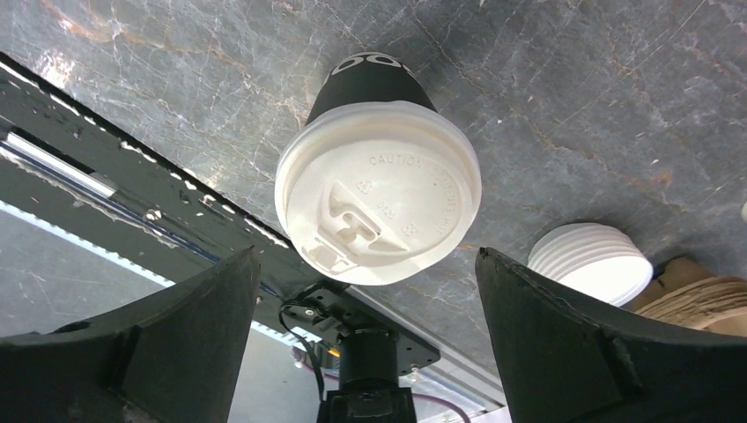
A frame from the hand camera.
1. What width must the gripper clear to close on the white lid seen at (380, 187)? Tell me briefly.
The physical width of the white lid seen at (380, 187) comes out to 3.2in.
